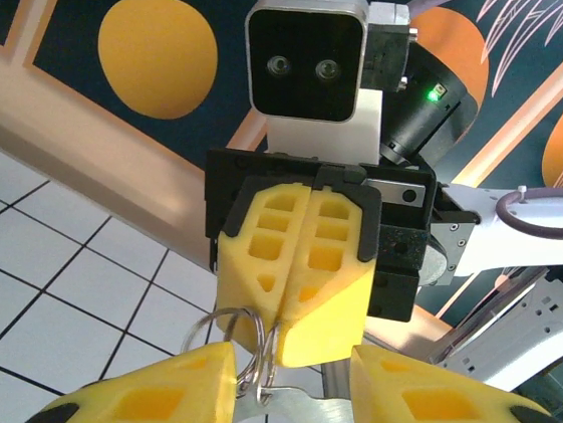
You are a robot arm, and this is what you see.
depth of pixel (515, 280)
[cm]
73.8

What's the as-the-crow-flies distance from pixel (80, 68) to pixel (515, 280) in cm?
83.6

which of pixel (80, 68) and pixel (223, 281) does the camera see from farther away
pixel (80, 68)

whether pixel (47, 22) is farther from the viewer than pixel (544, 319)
Yep.

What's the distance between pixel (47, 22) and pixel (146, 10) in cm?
14.6

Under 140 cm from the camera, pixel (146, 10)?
Yep.

